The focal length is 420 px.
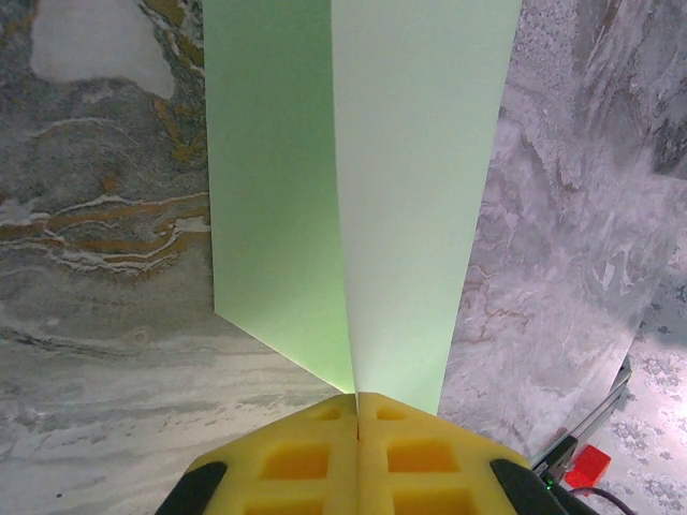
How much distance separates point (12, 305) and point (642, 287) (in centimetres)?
52.0

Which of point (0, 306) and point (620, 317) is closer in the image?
point (0, 306)

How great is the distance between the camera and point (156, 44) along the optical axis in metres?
0.07

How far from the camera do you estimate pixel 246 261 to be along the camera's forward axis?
3.73 inches

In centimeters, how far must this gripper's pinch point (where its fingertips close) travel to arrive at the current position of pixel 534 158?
14.1

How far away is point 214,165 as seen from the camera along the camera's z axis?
3.45 inches

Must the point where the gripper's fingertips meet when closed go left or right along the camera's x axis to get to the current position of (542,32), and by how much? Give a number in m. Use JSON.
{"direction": "right", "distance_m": 0.069}

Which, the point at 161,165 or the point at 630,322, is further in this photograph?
the point at 630,322

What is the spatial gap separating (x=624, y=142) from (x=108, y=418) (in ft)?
0.94

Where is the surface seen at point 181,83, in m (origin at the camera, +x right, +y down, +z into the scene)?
(-0.031, -0.033, 0.079)

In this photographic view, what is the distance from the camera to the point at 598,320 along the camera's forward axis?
1.200ft

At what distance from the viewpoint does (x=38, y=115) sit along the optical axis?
0.219 ft

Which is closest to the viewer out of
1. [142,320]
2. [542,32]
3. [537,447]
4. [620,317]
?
[142,320]

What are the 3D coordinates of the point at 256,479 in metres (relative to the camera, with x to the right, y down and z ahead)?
(-0.013, 0.032, 0.060)

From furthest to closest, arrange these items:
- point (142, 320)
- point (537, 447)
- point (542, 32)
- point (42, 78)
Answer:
1. point (537, 447)
2. point (542, 32)
3. point (142, 320)
4. point (42, 78)

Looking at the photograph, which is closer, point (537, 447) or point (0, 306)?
point (0, 306)

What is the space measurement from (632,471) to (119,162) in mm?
806

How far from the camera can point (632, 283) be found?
1.317ft

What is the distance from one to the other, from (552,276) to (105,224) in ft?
0.78

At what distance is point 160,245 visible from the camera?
0.287ft

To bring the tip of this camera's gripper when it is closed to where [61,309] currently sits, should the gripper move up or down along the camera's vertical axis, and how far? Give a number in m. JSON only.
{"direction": "up", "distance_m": 0.025}

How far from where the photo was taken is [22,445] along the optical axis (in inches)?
3.30

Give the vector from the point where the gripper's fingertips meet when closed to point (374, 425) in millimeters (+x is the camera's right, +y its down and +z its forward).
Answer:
(3, -6, -19)

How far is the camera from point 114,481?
10.1 centimetres

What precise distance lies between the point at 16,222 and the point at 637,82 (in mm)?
278

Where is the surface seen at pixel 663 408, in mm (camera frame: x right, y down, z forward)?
(452, 215, 597)
